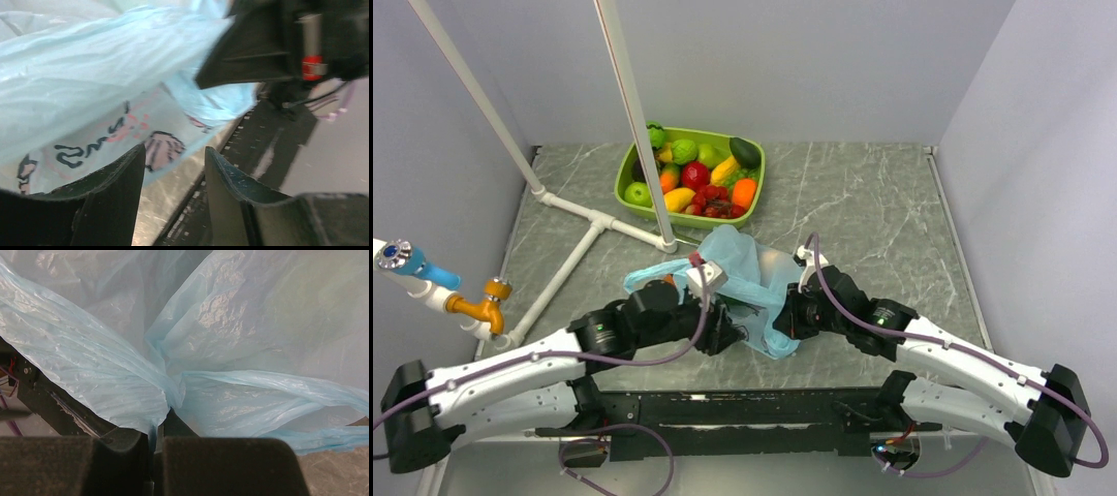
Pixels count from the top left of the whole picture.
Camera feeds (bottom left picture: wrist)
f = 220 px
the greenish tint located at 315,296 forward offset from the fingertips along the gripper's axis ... 88 millimeters
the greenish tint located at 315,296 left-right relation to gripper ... right
